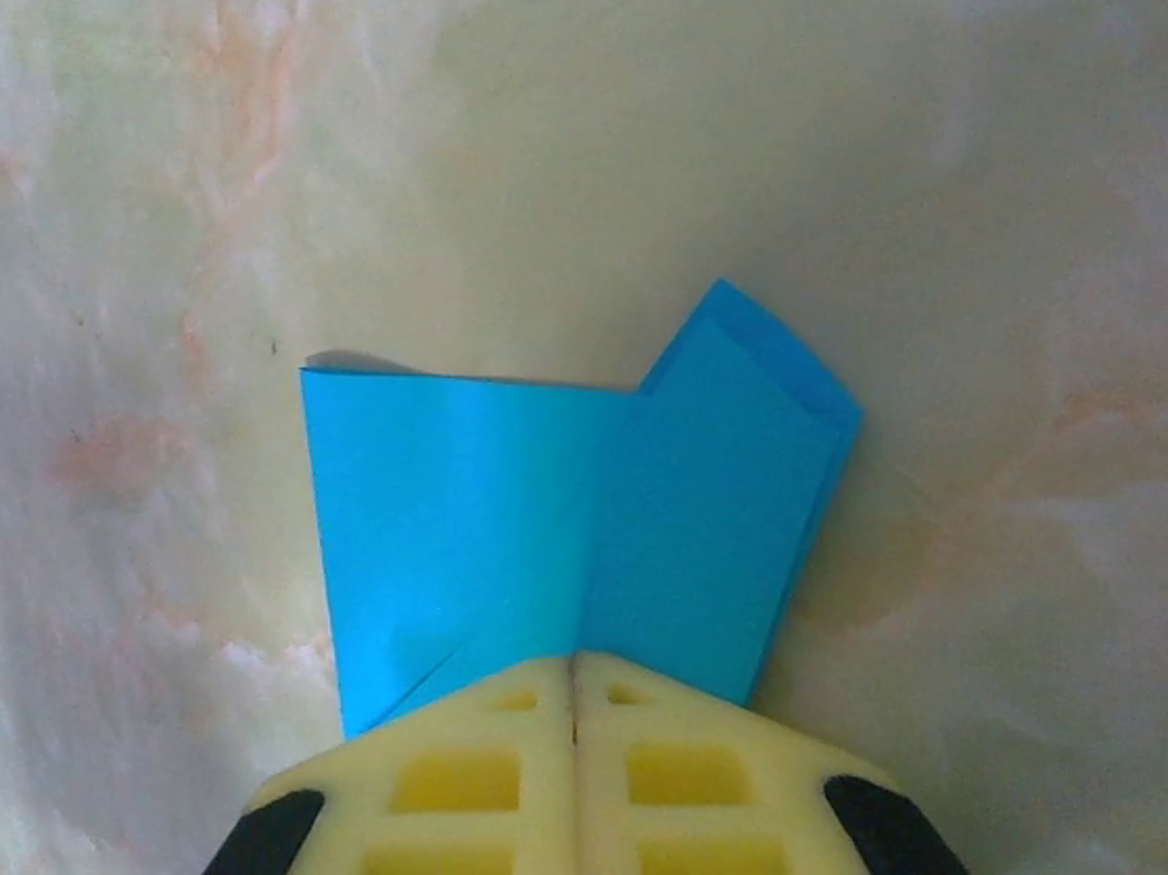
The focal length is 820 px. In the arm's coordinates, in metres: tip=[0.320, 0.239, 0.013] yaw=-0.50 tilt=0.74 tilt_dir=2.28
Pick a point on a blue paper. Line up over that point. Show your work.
Blue paper: pixel (506, 521)
Spot straight below the gripper: (589, 682)
Gap right in the picture ~ -0.011 m
Gap up in the picture ~ 0.018 m
Picture right, in the arm's axes = (cos(yaw), sin(yaw)) = (cos(-0.50), sin(-0.50)) = (0.878, -0.479)
Picture up, in the arm's axes = (-sin(yaw), cos(yaw)) = (0.479, 0.878)
Move = gap right * picture right + gap up * picture up = -0.011 * (0.878, -0.479) + 0.018 * (0.479, 0.878) = (-0.001, 0.021) m
Goal = tip + move = (0.320, 0.239) + (-0.001, 0.021) = (0.319, 0.260) m
Length of the move = sqrt((-0.001)**2 + 0.021**2) = 0.021 m
Lined up to begin with (within 0.02 m)? 0.021 >= 0.02, so no
